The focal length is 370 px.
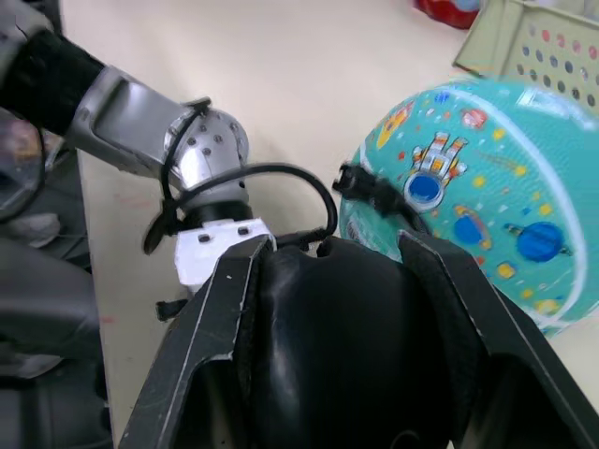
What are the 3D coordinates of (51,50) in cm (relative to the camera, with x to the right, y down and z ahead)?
(-15.5, -10.6, 22.6)

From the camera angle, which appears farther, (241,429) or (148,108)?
(148,108)

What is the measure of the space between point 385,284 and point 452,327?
16 mm

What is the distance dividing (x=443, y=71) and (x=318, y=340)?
22.26 inches

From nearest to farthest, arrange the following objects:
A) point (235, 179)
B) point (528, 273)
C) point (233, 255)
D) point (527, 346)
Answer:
point (527, 346) → point (233, 255) → point (528, 273) → point (235, 179)

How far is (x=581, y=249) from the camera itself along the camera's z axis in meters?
0.174

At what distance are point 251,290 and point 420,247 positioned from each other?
4.0 centimetres

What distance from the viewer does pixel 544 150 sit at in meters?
0.177

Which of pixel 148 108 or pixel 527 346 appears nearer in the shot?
pixel 527 346

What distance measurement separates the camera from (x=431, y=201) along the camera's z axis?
0.191 m

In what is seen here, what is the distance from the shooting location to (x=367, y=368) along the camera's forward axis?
0.217 feet

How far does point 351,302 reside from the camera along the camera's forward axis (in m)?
0.073

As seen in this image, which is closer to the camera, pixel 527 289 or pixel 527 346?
pixel 527 346

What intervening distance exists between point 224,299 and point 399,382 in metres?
0.036

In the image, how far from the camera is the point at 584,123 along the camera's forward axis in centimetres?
18.8

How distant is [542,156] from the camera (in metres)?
0.176

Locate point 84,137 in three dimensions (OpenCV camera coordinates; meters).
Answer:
(-0.145, -0.056, 0.244)

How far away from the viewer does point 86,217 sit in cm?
31.8

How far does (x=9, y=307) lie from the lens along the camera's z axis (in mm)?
381

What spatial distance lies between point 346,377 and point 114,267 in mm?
272

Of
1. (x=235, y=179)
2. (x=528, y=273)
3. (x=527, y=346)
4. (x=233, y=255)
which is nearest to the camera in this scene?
(x=527, y=346)

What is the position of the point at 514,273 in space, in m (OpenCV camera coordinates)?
(0.108, 0.027, 0.180)

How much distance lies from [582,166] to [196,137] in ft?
0.741
